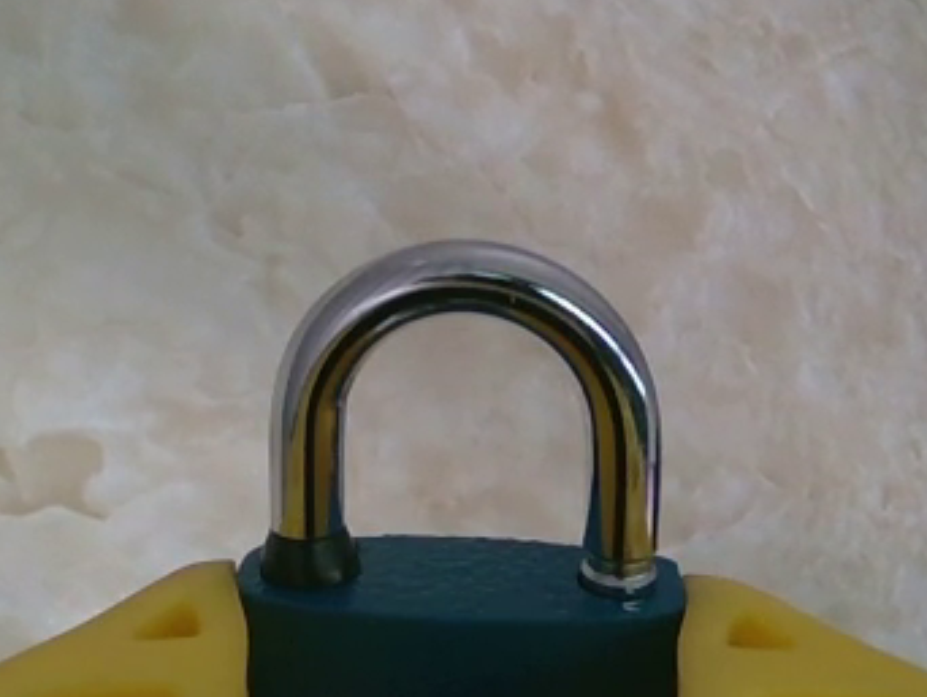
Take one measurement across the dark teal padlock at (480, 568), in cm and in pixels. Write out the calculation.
Actual span ~ 3.6 cm
Opposite edges: (239, 568), (676, 568)
Span in the image = 676 - 239 = 437 px
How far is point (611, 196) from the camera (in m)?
0.52
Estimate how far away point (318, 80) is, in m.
0.43
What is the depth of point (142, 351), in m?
0.36
